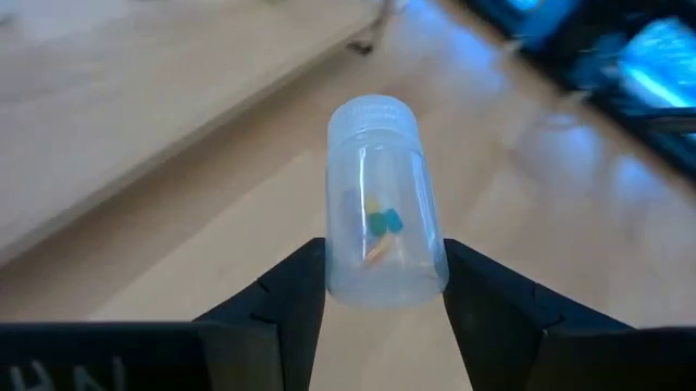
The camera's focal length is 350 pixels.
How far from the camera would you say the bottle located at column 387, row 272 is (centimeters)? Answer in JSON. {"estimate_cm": 8.6}
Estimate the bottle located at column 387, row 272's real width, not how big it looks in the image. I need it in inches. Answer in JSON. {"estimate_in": 1.2}
